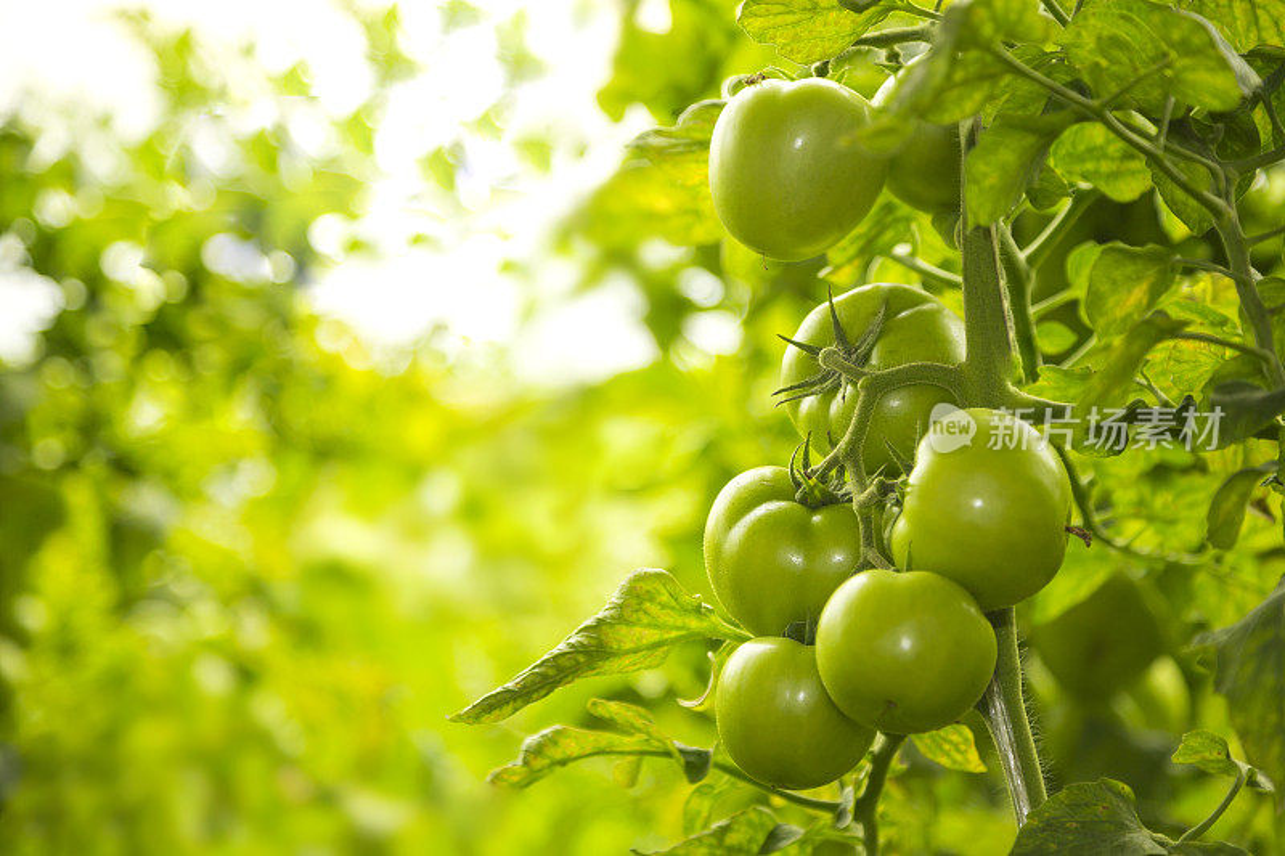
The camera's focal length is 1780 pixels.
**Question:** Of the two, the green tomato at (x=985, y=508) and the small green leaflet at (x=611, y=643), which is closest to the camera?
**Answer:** the green tomato

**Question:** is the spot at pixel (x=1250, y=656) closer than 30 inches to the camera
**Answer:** yes

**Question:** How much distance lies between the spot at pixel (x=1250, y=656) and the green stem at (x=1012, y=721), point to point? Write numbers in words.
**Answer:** four inches

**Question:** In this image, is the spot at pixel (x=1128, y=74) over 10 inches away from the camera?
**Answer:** yes

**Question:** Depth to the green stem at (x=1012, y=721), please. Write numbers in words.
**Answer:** twenty-five inches

